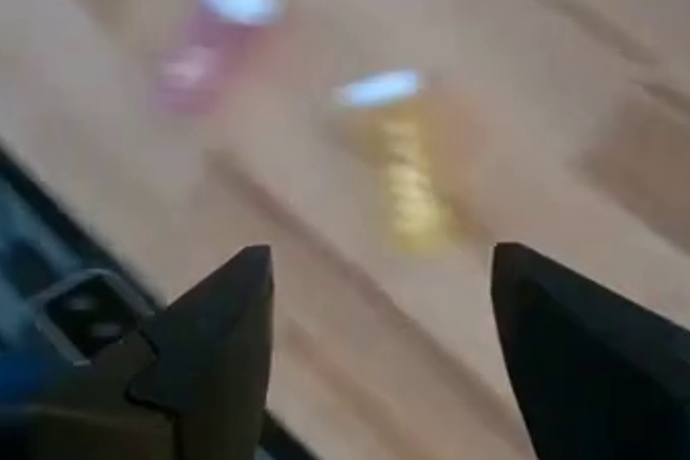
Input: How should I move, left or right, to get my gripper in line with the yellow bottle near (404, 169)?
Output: right
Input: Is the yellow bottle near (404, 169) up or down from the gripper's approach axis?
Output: down
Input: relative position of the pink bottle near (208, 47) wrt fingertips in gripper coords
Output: left by 62 mm, up by 3 mm and forward by 177 mm
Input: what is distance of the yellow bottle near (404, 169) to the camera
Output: 245 mm
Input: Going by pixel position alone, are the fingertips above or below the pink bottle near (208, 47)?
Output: below
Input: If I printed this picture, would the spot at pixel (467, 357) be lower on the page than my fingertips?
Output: yes
